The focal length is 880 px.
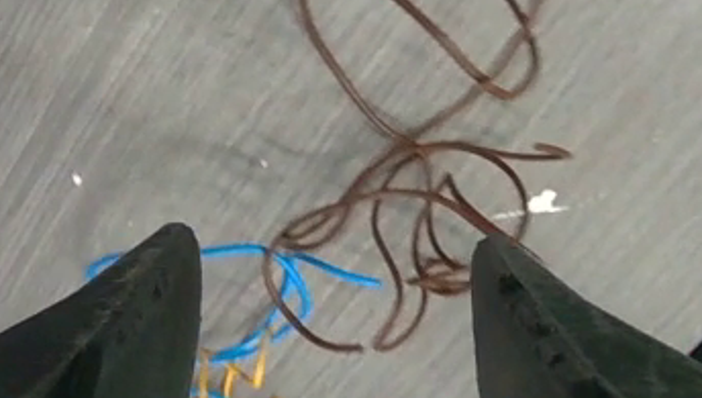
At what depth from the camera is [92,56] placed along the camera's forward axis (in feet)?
0.641

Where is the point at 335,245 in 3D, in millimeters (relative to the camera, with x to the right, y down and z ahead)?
(-4, 13, 245)

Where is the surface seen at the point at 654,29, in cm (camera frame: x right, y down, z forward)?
(8.0, -4.5, 23.0)

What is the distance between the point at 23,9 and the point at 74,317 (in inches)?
4.13

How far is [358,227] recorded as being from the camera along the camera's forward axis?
0.243 m

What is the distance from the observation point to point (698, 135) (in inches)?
10.05

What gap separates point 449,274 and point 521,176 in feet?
0.122

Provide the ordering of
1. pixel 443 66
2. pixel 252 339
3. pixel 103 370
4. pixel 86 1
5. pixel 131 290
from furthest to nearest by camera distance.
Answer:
pixel 252 339 > pixel 443 66 > pixel 86 1 > pixel 131 290 > pixel 103 370

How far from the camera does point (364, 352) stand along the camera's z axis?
272mm

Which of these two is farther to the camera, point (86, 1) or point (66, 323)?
point (86, 1)

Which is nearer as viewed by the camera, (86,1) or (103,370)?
(103,370)

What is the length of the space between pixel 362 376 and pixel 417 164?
3.09 inches

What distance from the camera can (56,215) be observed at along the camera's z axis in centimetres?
21.7

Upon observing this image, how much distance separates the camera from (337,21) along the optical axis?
205 millimetres

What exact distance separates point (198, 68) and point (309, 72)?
2.7 centimetres

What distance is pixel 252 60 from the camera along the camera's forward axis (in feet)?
0.676

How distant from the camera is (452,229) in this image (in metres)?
0.252

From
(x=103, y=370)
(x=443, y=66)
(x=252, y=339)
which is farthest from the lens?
(x=252, y=339)

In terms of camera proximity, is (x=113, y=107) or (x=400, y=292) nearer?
(x=113, y=107)

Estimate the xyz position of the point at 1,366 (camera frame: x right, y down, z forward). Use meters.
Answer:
(-0.035, 0.017, 0.089)

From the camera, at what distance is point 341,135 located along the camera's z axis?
0.737ft

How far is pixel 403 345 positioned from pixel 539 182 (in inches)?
2.63

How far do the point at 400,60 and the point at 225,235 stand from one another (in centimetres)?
6.5
